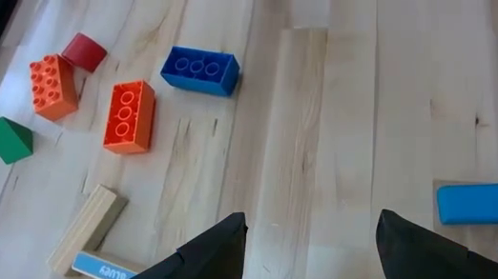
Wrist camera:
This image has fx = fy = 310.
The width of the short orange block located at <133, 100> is 38 millimetres.
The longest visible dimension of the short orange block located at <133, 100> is 68 millimetres.
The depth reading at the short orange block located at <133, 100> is 278 millimetres.
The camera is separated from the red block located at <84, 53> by 319 millimetres.
